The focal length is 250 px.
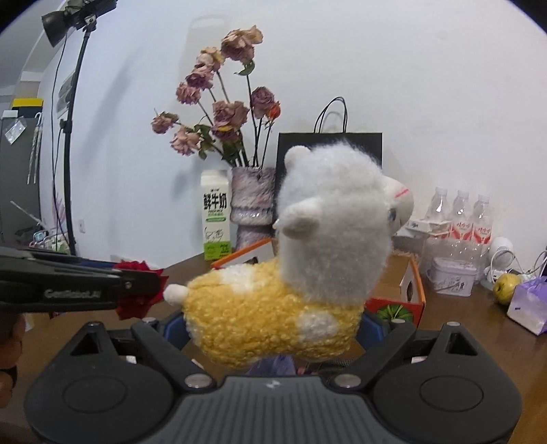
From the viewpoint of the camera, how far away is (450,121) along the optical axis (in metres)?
0.472

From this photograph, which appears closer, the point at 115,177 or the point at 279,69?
the point at 279,69

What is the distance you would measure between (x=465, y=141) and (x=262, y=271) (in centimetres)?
66.4

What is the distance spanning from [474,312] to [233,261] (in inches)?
18.90

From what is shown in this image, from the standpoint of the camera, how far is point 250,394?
0.051 meters

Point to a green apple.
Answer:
(506, 288)

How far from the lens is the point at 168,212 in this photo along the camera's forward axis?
911mm

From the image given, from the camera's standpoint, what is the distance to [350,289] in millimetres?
98

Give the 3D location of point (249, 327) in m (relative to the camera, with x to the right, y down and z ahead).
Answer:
(-0.010, 0.034, 0.101)

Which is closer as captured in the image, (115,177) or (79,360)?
(79,360)

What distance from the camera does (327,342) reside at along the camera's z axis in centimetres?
10.2

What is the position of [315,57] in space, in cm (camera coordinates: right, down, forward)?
(11.6, -53.6, 56.9)

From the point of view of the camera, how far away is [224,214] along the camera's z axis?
2.082ft

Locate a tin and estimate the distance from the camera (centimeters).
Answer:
[451,278], 44.5 centimeters

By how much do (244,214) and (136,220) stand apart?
26.01 inches

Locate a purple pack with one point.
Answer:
(530, 304)

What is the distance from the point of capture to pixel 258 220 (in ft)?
2.052

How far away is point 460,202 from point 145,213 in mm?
1105

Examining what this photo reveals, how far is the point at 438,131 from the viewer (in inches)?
19.50
